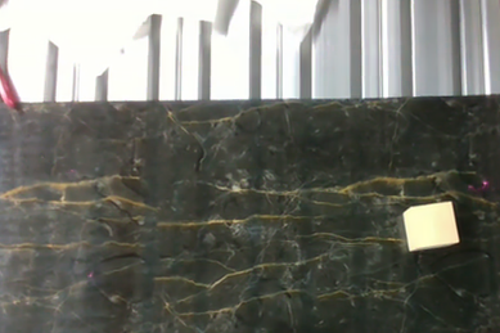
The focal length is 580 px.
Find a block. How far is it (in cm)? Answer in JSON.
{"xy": [429, 225], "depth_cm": 41.7}
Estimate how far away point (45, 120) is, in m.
0.452
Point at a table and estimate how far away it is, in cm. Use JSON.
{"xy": [207, 289], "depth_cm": 43.3}
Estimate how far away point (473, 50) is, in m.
0.462
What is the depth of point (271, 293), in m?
0.433
